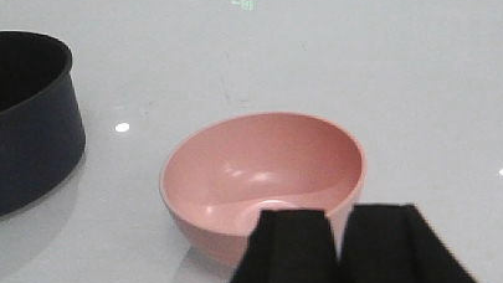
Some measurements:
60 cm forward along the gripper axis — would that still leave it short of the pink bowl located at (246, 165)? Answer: No
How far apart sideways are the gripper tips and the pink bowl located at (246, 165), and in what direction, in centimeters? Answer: 6.3 cm left
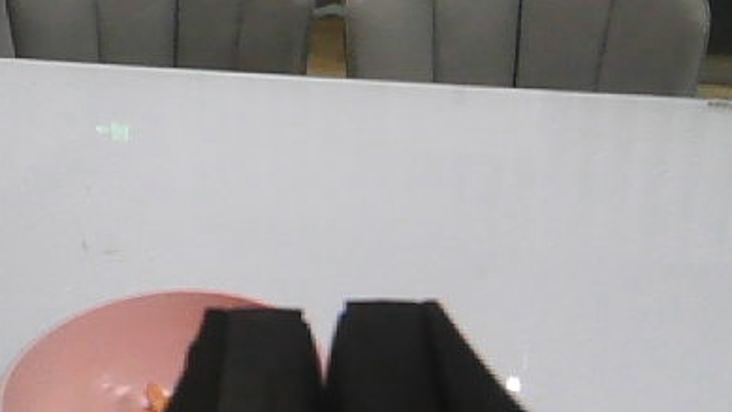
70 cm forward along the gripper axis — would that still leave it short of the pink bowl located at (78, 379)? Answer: No
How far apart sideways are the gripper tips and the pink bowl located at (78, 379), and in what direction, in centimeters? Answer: 10.8 cm left
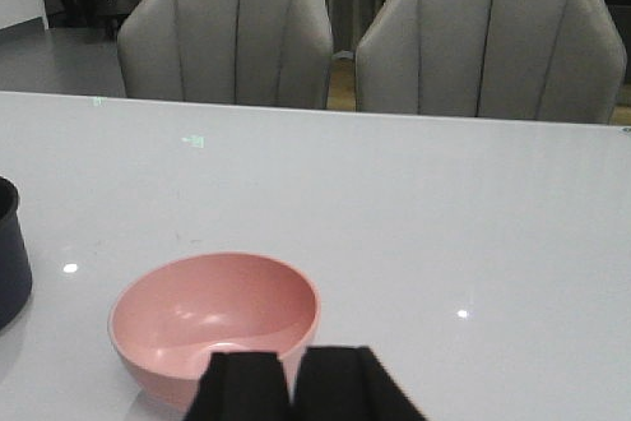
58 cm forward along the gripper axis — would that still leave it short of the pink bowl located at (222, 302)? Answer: No
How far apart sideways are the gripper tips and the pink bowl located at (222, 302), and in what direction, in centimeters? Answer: 4.5 cm left
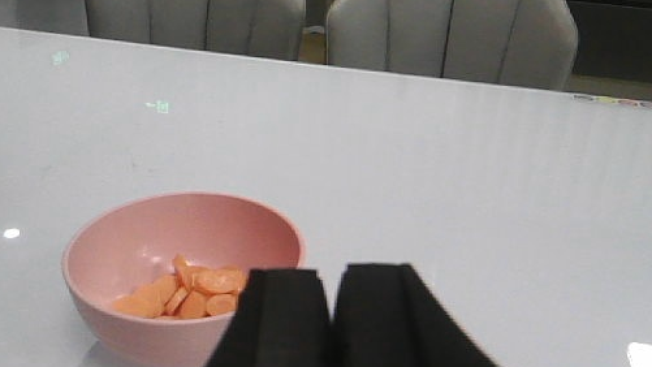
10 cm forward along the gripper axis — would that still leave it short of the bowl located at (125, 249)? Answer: Yes
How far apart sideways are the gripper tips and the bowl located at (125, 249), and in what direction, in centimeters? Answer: 12.8 cm left
